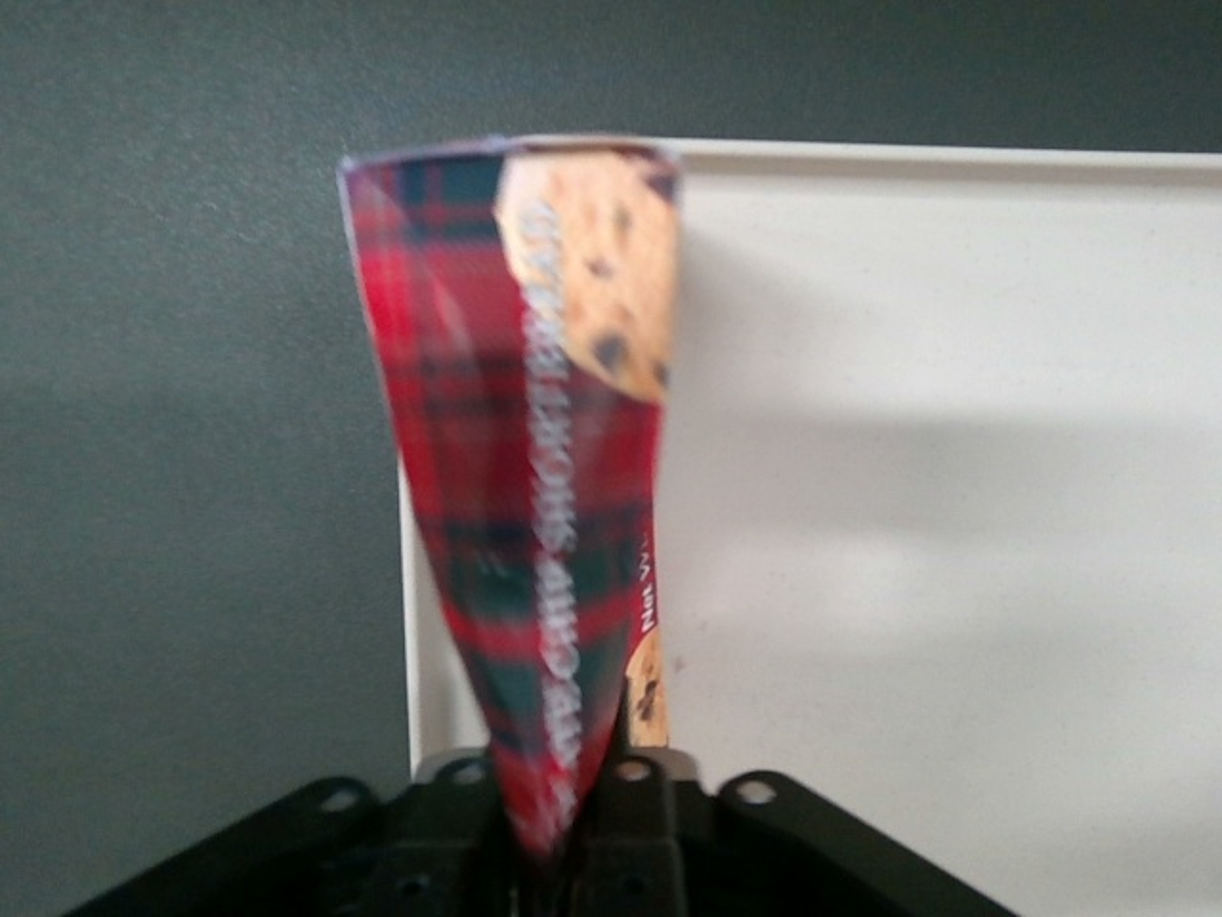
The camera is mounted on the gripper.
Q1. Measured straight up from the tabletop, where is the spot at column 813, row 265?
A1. roughly 0.000 m

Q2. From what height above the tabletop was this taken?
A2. roughly 0.187 m

